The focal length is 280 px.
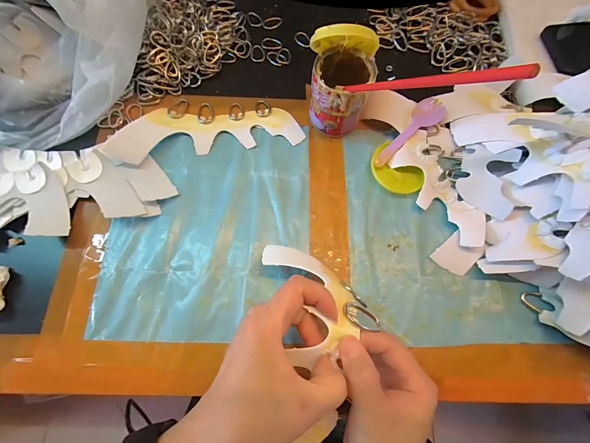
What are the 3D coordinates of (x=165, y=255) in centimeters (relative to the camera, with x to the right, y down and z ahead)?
(-13.4, 3.5, 28.9)

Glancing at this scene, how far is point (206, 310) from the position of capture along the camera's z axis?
0.894 feet

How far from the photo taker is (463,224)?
0.957 feet

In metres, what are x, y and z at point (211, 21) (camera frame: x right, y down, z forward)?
(-0.115, -0.274, 0.381)

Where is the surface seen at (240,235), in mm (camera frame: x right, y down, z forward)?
(-59, 15, 296)

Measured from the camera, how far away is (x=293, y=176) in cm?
32.1

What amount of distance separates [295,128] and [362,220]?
13.8cm

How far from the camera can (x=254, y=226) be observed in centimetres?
30.0

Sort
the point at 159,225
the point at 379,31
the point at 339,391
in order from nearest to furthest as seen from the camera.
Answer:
the point at 339,391
the point at 159,225
the point at 379,31

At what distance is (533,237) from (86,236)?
1.470 ft

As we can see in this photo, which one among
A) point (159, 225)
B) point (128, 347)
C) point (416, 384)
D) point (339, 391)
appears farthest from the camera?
point (159, 225)

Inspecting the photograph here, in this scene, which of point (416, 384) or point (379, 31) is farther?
point (379, 31)

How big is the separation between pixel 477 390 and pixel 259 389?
0.219 m

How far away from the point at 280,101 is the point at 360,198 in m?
0.162

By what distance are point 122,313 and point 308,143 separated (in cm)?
26.8

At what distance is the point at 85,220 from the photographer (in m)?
0.304

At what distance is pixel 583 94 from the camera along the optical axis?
26.8 centimetres

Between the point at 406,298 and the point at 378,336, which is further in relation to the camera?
the point at 406,298

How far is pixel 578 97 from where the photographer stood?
271mm

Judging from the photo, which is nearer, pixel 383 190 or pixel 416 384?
pixel 416 384

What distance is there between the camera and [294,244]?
296 mm

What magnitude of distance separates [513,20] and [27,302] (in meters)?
0.679

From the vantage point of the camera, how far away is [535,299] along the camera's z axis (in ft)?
0.920
